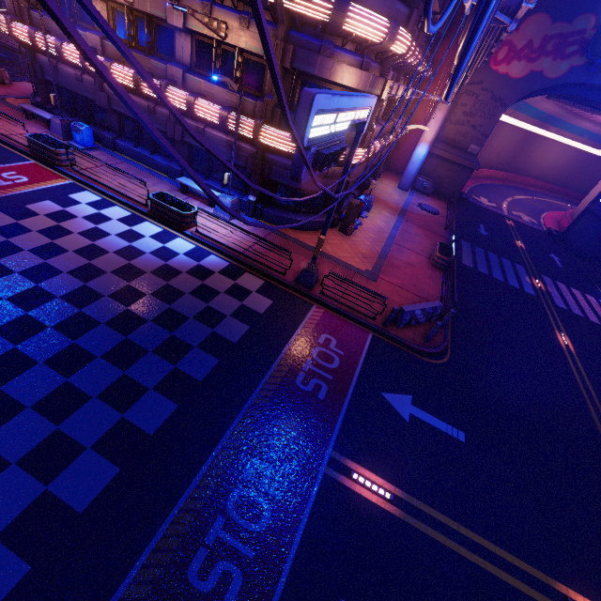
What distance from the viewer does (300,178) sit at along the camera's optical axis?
251 inches

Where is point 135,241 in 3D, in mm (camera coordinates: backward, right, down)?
(-12734, -6984, -2487)

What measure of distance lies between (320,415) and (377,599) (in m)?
4.02

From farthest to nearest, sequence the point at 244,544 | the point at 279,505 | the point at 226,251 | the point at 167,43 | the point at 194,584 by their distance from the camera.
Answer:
the point at 167,43 → the point at 226,251 → the point at 279,505 → the point at 244,544 → the point at 194,584

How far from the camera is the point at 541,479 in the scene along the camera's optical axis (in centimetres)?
938

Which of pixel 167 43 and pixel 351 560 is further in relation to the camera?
pixel 167 43

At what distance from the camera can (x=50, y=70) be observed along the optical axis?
1734 centimetres

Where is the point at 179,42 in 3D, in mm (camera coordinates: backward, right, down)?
(-14148, -5681, -12137)

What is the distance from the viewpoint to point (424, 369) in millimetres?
11672

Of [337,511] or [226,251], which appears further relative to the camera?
[226,251]

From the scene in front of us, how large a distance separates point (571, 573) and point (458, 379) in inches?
223

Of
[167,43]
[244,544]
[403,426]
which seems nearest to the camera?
[244,544]

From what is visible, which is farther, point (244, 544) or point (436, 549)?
point (436, 549)

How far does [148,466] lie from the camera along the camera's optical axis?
6.84 metres

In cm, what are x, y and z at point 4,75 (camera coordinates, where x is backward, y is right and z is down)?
(-2166, -2135, -1621)

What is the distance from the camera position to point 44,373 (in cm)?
774

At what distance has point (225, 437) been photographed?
306 inches

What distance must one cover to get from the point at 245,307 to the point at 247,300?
40 cm

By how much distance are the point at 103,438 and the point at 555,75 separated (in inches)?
1474

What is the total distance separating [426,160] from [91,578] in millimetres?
35687

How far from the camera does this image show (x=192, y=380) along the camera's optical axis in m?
8.69

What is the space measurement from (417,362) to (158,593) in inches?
395

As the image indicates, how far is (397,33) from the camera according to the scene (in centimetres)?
1191
